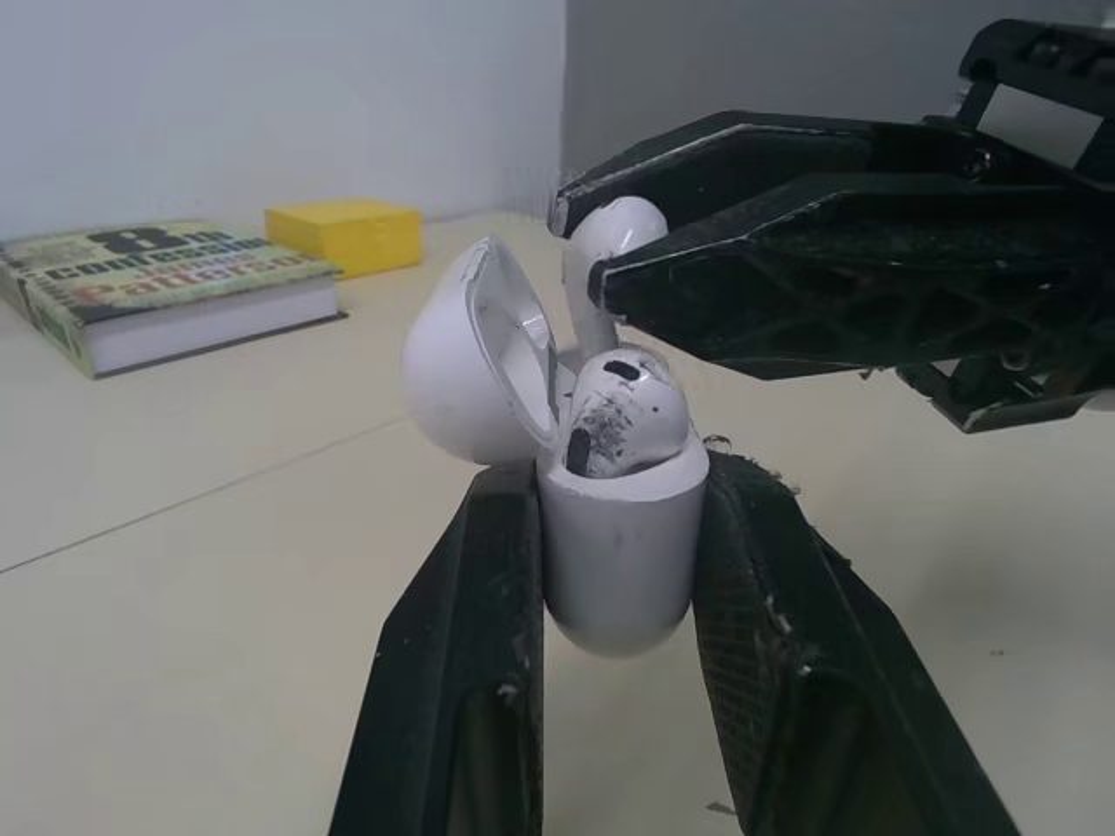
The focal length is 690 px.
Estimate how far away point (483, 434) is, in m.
0.077
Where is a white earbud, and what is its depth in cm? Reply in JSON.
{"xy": [624, 225], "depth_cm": 8.7}
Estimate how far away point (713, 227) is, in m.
0.085
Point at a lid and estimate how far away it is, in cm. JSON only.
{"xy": [478, 356], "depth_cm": 7.5}
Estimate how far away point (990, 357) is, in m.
0.113
